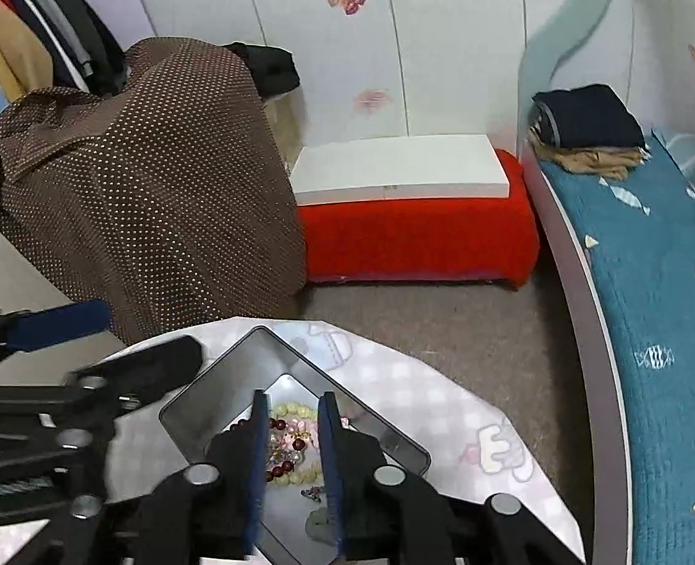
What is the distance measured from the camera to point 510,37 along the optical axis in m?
0.898

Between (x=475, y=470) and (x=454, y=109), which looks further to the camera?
(x=454, y=109)

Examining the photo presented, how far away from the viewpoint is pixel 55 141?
0.516m

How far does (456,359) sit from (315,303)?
1.638 ft

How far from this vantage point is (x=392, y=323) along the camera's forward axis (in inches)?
46.55

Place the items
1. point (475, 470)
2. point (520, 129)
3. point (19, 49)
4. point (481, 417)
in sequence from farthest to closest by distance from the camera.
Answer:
1. point (520, 129)
2. point (19, 49)
3. point (481, 417)
4. point (475, 470)

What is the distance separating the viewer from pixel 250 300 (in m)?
0.831

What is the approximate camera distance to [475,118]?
1.129 meters

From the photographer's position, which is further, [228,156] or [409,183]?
[409,183]

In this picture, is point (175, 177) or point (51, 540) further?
point (175, 177)

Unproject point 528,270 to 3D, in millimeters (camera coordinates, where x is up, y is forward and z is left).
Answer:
(45, 1111, -575)

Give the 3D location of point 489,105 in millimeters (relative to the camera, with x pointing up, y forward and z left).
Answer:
(570, 1083, -476)

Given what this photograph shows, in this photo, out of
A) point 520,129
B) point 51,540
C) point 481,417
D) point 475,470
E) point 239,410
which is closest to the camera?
point 51,540

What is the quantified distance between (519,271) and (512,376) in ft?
1.082

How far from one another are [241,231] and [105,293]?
0.372 meters

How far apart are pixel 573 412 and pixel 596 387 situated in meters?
0.328

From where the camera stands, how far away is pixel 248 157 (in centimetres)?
80.4

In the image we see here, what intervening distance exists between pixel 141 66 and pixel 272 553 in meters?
1.143

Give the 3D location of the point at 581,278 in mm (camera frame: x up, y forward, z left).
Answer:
(17, 729, -521)

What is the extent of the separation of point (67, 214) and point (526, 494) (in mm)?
805

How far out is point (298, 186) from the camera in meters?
1.082

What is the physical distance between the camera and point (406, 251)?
44.33 inches

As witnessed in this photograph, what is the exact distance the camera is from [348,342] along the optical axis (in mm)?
310
